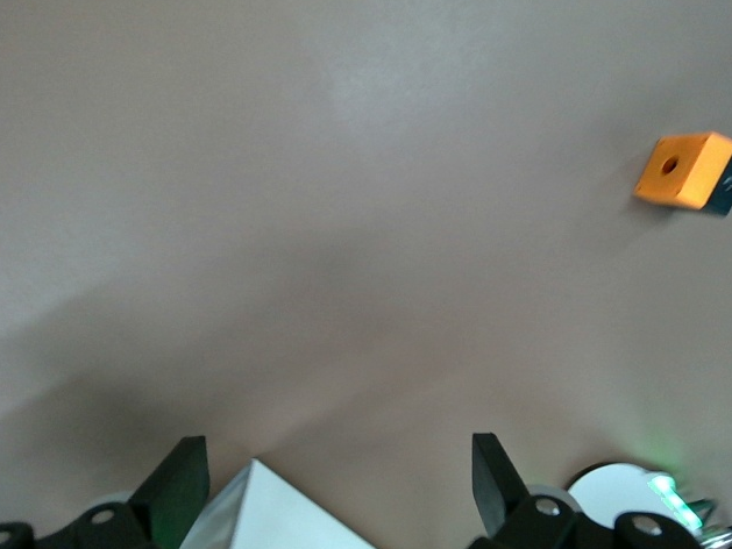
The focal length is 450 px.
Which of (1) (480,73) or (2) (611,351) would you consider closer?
(1) (480,73)

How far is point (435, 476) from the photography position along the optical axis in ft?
2.045

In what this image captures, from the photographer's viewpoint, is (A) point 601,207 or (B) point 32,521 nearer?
(A) point 601,207

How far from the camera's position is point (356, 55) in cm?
48.6

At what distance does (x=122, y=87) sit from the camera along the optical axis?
0.477 meters

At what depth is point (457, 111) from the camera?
0.508 meters

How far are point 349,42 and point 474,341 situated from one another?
38.3cm

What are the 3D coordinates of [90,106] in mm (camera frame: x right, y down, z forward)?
(-294, -179, 479)

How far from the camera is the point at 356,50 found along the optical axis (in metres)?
0.485

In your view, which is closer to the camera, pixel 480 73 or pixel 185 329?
pixel 480 73

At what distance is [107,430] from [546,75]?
0.683m

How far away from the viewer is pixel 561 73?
0.506 metres

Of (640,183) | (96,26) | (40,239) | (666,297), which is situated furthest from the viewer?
(666,297)

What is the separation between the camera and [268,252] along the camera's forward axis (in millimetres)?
530

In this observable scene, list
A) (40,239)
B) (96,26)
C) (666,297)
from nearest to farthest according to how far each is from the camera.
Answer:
1. (96,26)
2. (40,239)
3. (666,297)

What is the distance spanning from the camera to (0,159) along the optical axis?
1.589ft

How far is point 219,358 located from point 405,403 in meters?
0.245

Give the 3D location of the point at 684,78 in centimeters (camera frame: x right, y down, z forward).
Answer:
(37.1, -22.8, 51.7)

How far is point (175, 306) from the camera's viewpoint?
21.13 inches

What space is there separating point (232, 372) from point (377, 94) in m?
0.374

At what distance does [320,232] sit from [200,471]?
0.402 metres

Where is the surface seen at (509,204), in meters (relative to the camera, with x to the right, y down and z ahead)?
(0.172, -0.084, 0.538)

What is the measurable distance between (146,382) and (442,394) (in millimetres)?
377
